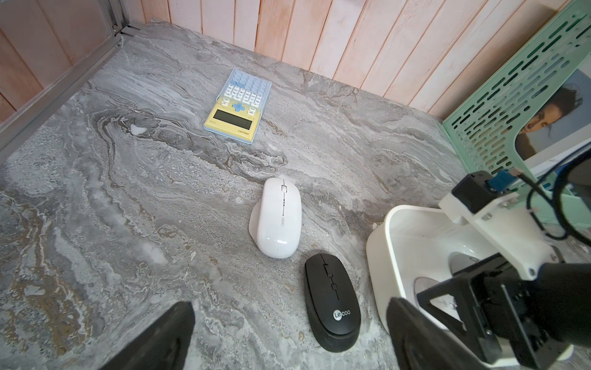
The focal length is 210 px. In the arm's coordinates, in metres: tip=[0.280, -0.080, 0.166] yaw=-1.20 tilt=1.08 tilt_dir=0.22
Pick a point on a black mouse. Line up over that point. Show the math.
Black mouse: pixel (331, 301)
Spot straight below the gripper: (251, 324)
Error right in the image ≈ 0.083 m
Error up in the image ≈ 0.019 m
Image right, in the arm's axes = (cos(yaw), sin(yaw)) = (cos(-1.20), sin(-1.20)) = (0.362, -0.932)
Image up, in the arm's axes = (-sin(yaw), cos(yaw)) = (0.932, 0.362)
Move = error right · image right + error up · image up = 0.083 · (0.362, -0.932) + 0.019 · (0.932, 0.362) = (0.048, -0.070) m
Goal = tip + move = (0.280, -0.080) + (0.048, -0.070) = (0.328, -0.150) m
Length of the move = √(0.048² + (-0.070)²) = 0.085 m
Lined up before moving (within 0.02 m)? 0.085 ≥ 0.02, so no
